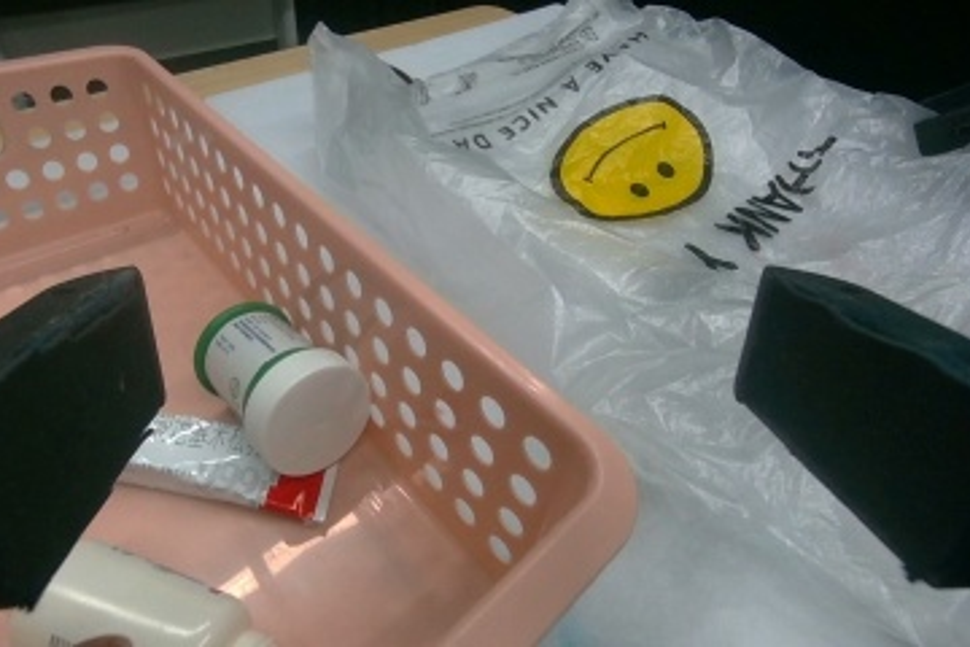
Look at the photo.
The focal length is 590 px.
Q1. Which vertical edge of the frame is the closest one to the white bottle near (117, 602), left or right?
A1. Left

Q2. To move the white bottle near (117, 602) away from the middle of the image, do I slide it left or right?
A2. Left

